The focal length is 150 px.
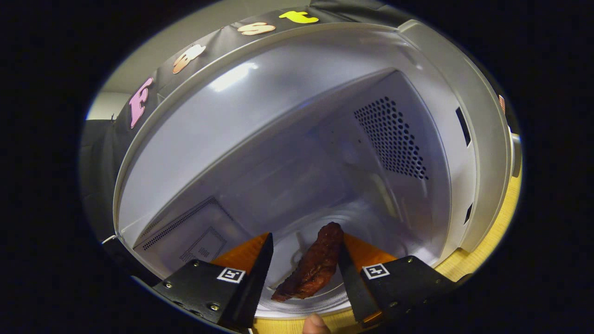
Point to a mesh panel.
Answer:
(195, 236)

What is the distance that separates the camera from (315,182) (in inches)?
11.89

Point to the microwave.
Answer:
(260, 106)

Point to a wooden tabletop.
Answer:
(503, 218)

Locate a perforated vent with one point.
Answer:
[392,139]

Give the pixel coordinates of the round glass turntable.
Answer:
[297, 310]
